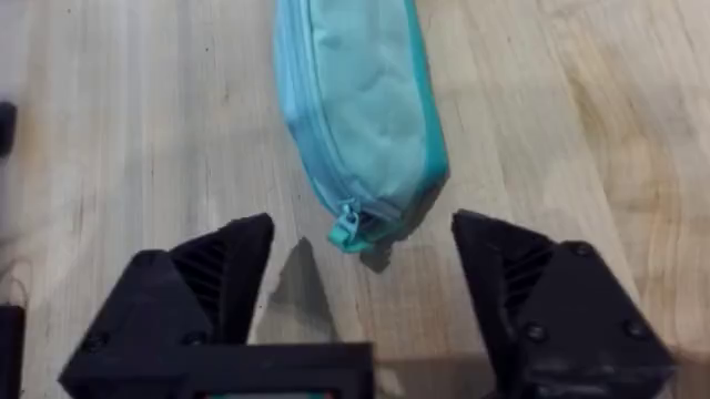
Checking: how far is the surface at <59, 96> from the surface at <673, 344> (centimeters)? About 44 cm.
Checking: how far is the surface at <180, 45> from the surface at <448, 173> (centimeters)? About 23 cm.
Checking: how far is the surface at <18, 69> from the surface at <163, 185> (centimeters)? About 20 cm.
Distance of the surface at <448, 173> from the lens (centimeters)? About 23 cm.
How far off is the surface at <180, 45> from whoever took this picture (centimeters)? About 31 cm.
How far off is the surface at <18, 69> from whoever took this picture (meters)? About 0.35 m.
